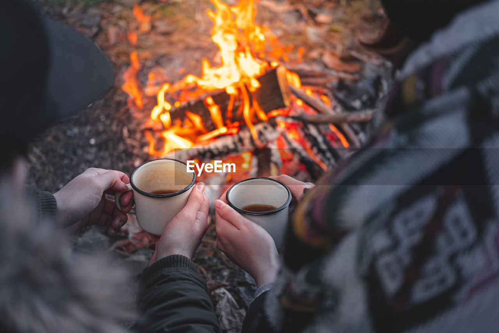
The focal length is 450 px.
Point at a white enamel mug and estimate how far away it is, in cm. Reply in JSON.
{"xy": [158, 203], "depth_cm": 59.1}
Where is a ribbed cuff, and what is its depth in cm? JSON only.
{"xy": [169, 264], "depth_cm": 55.5}
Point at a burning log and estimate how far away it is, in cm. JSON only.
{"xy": [233, 104], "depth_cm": 100.3}
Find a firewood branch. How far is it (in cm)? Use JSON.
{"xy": [338, 117], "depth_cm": 100.0}
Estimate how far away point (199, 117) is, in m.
1.030
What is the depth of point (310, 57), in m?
1.308
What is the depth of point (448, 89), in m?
0.365
